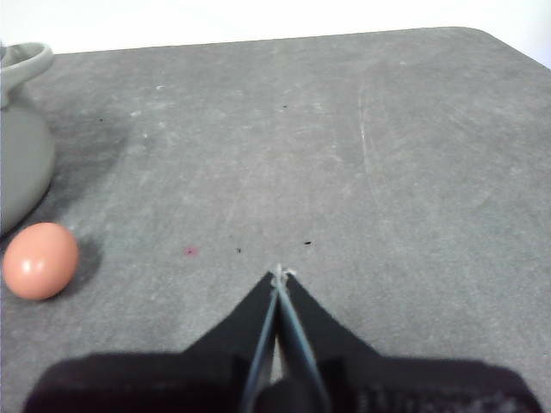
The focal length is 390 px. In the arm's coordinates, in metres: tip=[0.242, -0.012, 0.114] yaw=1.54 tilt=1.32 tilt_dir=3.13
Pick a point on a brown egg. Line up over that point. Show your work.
Brown egg: at (40, 257)
Where the gripper would land: below the image
Error right in the image ≈ -0.153 m
Error up in the image ≈ 0.085 m
Image right, in the arm's axes = (cos(yaw), sin(yaw)) = (cos(1.54), sin(1.54)) = (0.031, 1.000)
Image up, in the arm's axes = (-sin(yaw), cos(yaw)) = (-1.000, 0.031)
Move = error right × image right + error up × image up = -0.153 × (0.031, 1.000) + 0.085 × (-1.000, 0.031) = (-0.090, -0.150) m
Target = tip + move = (0.242, -0.012) + (-0.090, -0.150) = (0.152, -0.162) m
Distance to move = √((-0.090)² + (-0.150)²) = 0.175 m
Already lined up (within 0.02 m)? 0.175 ≥ 0.02, so no
